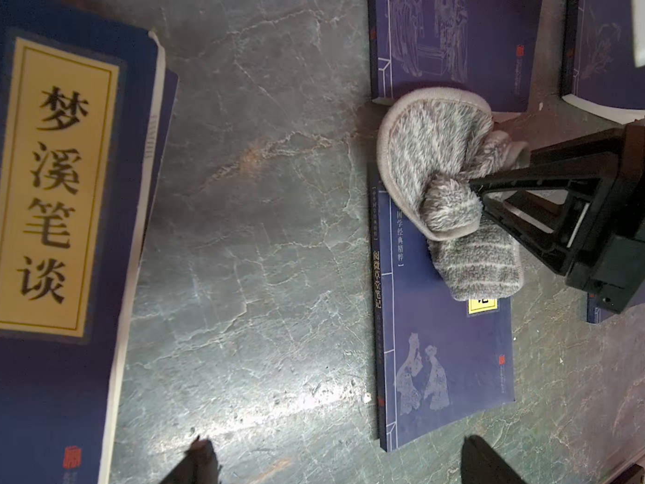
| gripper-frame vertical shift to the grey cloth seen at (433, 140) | Up 0.070 metres |
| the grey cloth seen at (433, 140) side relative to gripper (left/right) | Right |
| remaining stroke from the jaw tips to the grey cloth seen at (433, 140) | 0.157 metres |
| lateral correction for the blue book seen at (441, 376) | Right |
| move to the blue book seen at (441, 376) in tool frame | Right 0.080 metres, down 0.087 metres and forward 0.123 metres |
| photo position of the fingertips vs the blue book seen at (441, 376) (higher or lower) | Lower |
